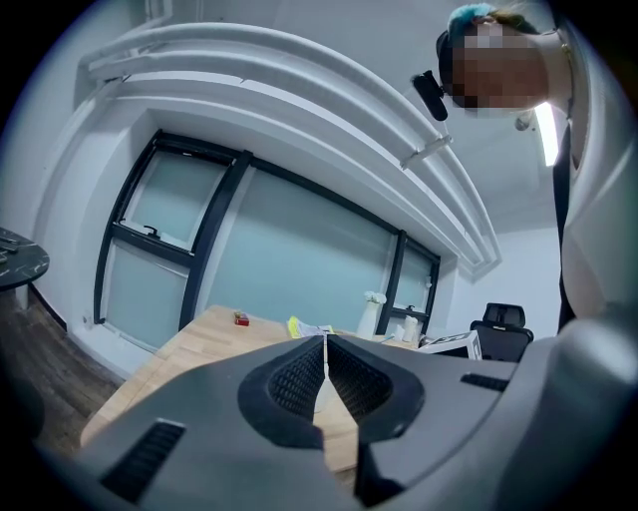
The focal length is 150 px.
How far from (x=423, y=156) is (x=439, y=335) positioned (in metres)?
1.96

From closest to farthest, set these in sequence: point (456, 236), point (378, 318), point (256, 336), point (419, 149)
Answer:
point (256, 336), point (419, 149), point (378, 318), point (456, 236)

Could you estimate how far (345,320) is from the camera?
4.229ft

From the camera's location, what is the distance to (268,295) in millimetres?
1054

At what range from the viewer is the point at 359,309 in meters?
1.35

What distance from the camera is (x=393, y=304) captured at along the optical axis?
1394 millimetres

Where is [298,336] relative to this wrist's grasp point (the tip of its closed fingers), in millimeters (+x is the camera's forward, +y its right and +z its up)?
(486, -104, -288)

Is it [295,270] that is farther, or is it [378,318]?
[378,318]

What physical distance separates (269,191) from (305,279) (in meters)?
0.76

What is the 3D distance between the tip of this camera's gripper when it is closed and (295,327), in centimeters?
65.3

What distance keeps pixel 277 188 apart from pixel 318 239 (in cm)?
53.0

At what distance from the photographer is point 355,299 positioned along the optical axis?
133.7cm

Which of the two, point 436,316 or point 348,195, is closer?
point 348,195

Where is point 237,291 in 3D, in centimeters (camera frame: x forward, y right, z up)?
(97.1, -58.8, -24.5)

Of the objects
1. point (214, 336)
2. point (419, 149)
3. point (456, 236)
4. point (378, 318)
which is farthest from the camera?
point (456, 236)

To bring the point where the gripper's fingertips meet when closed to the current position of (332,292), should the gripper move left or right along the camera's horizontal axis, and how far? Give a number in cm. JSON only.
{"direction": "right", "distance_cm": 9.0}

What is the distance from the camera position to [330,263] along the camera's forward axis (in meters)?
1.26

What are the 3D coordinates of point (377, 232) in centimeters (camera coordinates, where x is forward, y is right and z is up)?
(148.1, 58.0, 26.0)

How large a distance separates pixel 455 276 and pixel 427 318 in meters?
0.66

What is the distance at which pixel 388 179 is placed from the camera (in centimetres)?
111.7

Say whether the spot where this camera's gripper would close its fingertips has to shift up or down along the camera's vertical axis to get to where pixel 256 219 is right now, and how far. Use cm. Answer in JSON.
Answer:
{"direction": "up", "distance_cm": 33.7}

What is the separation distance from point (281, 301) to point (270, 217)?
0.65m

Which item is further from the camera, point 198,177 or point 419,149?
point 198,177

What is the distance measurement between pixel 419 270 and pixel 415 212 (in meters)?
0.84

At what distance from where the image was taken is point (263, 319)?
702 mm

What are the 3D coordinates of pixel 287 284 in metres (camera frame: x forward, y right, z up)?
(1.112, -0.252, -0.210)

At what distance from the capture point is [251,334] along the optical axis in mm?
499
